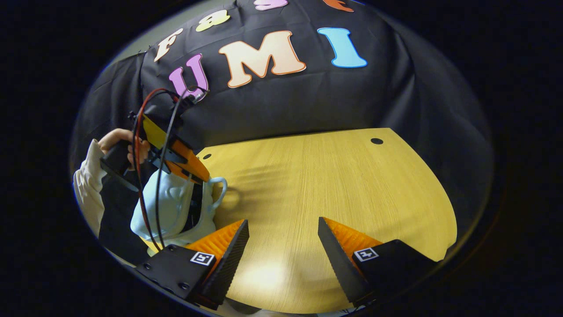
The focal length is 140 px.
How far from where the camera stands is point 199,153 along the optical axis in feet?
2.692

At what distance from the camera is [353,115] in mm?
591

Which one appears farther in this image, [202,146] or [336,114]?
[202,146]

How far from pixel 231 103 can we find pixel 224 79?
0.489 ft

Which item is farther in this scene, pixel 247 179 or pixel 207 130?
pixel 207 130

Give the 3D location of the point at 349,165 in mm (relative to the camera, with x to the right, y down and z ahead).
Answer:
(227, 8, 439)

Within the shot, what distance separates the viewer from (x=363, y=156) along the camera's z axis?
45.8 cm

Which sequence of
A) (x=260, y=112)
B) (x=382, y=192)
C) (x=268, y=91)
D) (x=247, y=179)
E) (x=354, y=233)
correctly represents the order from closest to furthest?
(x=354, y=233), (x=382, y=192), (x=247, y=179), (x=268, y=91), (x=260, y=112)

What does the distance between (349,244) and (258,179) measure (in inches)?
16.35

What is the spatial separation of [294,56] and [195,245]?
73.1 centimetres

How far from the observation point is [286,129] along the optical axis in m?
0.700

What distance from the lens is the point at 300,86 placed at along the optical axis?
540mm

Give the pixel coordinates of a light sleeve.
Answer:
[87,184]

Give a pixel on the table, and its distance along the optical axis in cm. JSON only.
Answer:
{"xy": [334, 184], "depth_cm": 38.6}

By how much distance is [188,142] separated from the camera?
0.867m

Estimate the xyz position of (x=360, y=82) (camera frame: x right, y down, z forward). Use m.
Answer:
(0.365, -0.422, 0.478)

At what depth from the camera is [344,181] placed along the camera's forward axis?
385mm

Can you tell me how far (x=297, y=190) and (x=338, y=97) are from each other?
1.640 ft

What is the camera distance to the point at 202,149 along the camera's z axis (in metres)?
0.886
